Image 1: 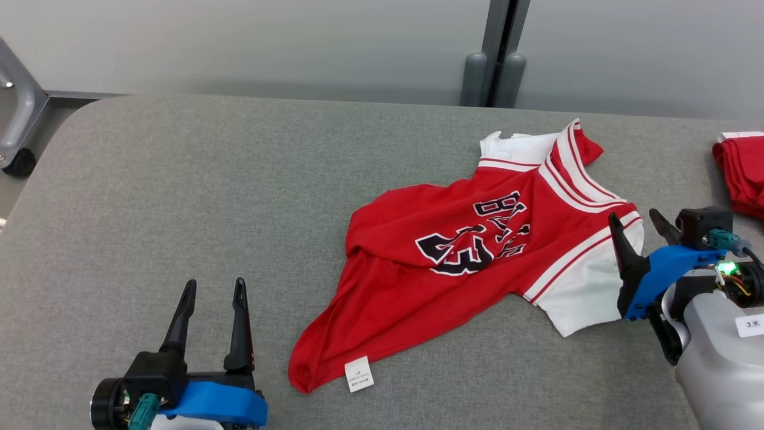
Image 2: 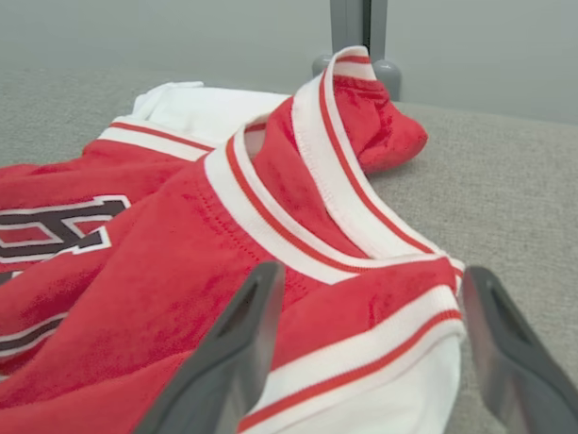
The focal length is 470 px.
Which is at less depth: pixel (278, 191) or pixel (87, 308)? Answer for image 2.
Pixel (87, 308)
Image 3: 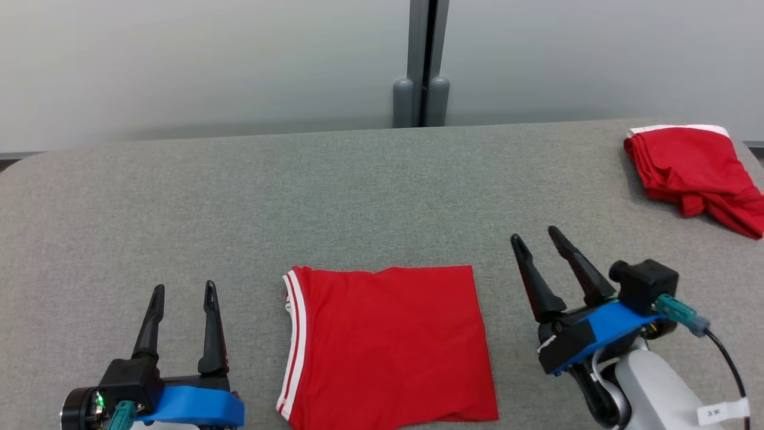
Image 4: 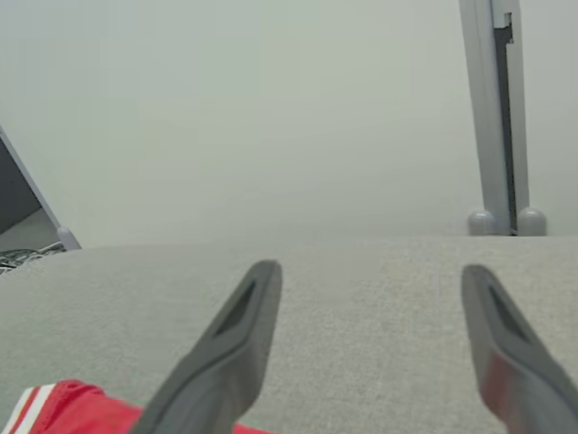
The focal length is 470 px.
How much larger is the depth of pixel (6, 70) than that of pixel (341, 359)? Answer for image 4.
Roughly 73.1 cm
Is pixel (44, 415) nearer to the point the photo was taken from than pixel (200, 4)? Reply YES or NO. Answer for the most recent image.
YES
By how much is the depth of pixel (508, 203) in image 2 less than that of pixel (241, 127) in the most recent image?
58.6 cm
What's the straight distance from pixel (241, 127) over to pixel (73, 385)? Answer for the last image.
Roughly 55.9 cm
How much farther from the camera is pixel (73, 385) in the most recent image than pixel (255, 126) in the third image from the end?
8.7 cm
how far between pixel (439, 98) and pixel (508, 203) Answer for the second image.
Roughly 39.1 cm
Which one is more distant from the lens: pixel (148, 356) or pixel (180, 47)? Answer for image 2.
Pixel (180, 47)
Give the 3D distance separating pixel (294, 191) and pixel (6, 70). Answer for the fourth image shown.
Roughly 63.3 cm
